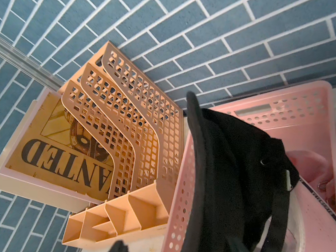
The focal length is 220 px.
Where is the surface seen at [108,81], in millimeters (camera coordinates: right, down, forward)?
(-157, -109, 576)

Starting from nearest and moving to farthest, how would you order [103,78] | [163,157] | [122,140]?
[163,157], [103,78], [122,140]

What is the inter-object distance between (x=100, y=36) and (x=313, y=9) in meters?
0.413

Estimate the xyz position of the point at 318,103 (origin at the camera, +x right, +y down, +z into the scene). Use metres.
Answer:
(0.249, -0.035, 0.357)

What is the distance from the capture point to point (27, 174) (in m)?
0.465

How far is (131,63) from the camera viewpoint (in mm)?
540

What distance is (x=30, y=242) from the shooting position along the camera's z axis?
0.648 meters

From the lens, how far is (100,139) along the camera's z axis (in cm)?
57.6

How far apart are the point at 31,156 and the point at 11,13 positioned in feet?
1.074

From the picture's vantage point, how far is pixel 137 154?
559mm

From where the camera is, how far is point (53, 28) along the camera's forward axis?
1.717ft

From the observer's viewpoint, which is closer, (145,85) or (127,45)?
(127,45)

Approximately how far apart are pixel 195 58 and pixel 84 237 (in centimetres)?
47.9

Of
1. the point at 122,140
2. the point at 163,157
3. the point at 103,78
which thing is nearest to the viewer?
the point at 163,157

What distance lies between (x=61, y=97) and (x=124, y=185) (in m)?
0.264

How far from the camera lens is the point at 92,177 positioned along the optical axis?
0.555m

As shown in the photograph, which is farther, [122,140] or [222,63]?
[122,140]

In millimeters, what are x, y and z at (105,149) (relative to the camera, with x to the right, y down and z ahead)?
(-173, 60, 605)

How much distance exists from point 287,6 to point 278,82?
16.5 cm

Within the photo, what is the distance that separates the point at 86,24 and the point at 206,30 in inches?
10.45

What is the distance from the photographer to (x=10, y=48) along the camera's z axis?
63.9 centimetres

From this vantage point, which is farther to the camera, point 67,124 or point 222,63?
point 67,124

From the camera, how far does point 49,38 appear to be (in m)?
0.561
